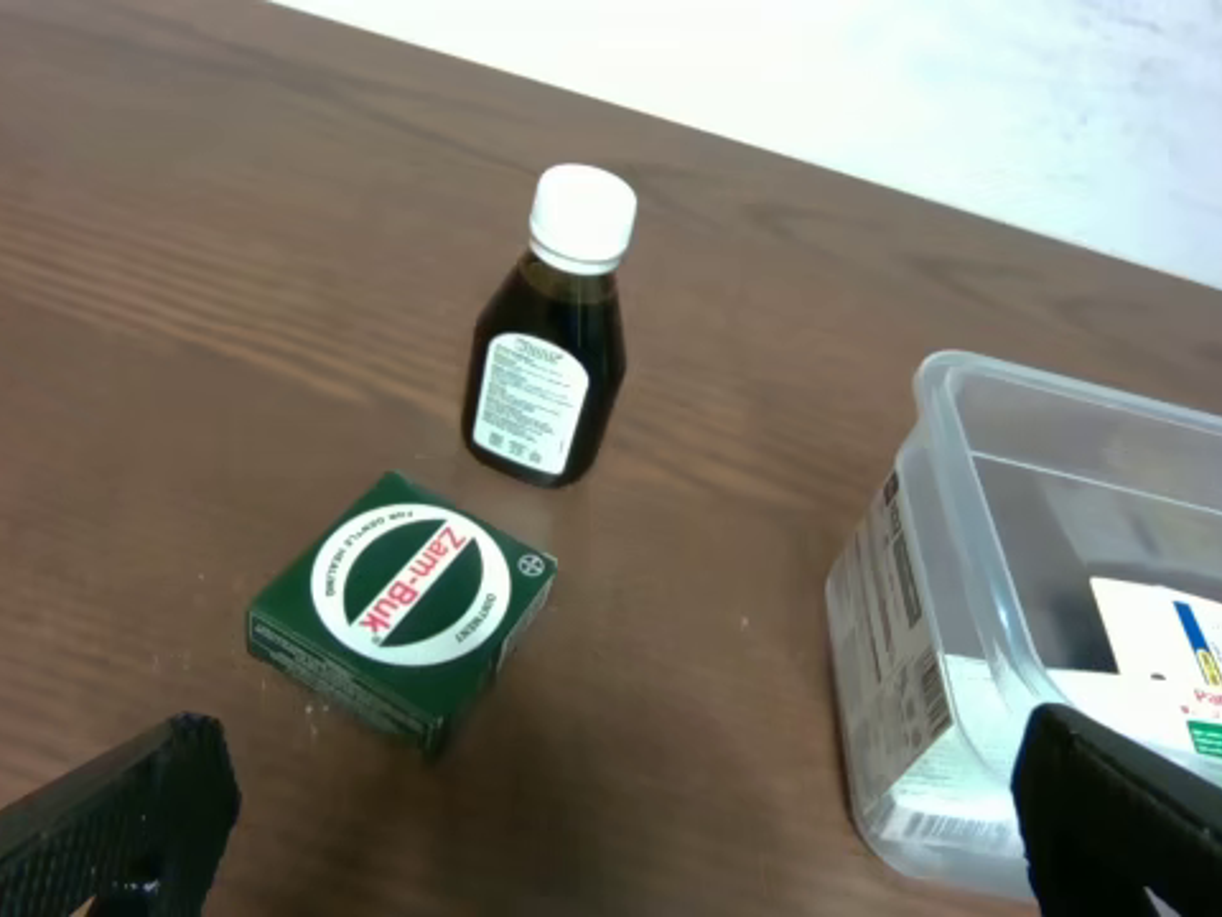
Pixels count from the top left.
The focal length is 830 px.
the dark green Bayer box @ (390, 615) physical width	63 mm.
the white cap @ (584, 207) est. width	29 mm.
straight-line distance the white cap @ (584, 207) to the dark green Bayer box @ (390, 615)	129 mm.
